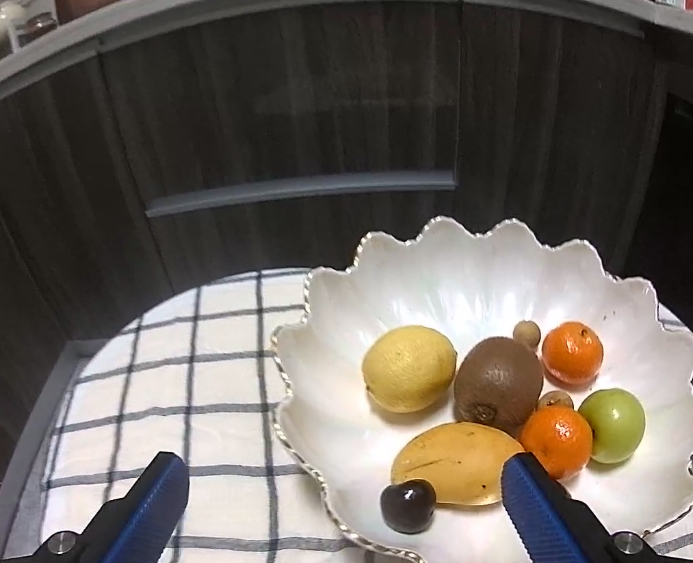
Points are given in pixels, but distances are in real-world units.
Input: Could you work out the distance between the spot at (x=651, y=262) and the spot at (x=206, y=527)? Round it.
Output: about 34 inches
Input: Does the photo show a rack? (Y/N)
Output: N
Input: Could you estimate how far the mango is from the camera? Round it. If it isn't there, say "None".
Output: about 8 inches
Input: How far does the spot at (x=293, y=530) lie from the point of view of this shot? Round it.
Output: about 9 inches
